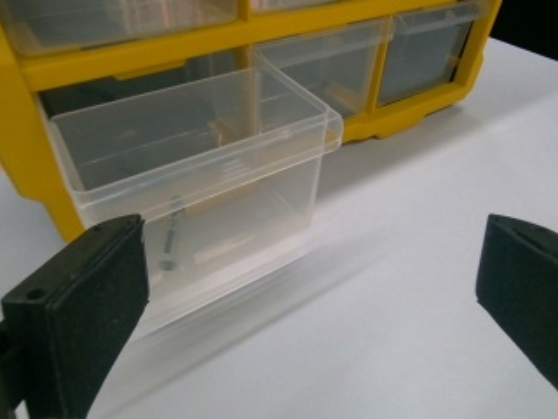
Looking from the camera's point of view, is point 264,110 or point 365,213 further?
point 365,213

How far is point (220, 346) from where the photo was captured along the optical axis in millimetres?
203

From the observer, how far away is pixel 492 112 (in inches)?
15.48

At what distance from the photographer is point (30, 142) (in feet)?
0.585

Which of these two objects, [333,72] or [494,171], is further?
[494,171]

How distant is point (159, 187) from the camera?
0.141 m

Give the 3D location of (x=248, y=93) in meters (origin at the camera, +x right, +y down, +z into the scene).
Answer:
(-0.018, -0.070, 0.227)

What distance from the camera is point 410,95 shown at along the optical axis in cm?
36.2

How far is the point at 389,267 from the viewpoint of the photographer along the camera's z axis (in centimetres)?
24.5

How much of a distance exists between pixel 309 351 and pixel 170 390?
7.4 cm

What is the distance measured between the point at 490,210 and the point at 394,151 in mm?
93

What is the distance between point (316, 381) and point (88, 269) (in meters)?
0.155

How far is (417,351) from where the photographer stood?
205 millimetres

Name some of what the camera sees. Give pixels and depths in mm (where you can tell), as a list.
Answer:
- dark screw (170,236)
- drawer (197,164): 146 mm

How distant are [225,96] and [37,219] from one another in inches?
6.46

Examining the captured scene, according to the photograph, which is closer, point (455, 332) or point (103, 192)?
point (103, 192)

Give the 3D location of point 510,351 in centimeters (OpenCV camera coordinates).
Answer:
(12.5, 7.7, 20.7)

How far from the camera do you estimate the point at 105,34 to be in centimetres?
18.3
